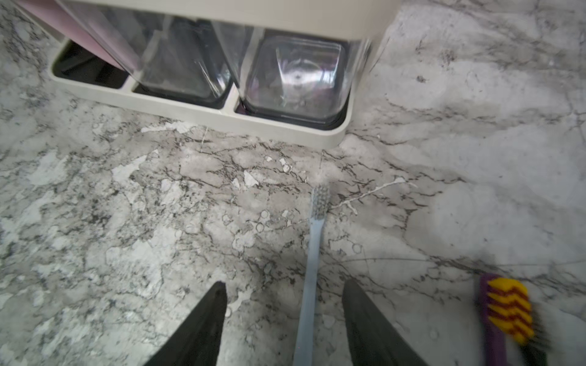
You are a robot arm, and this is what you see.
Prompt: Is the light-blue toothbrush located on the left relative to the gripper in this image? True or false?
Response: False

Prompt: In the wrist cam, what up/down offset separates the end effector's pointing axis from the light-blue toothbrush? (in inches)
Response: 0.8 inches up

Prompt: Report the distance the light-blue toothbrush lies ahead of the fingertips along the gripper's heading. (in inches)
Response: About 2.1 inches

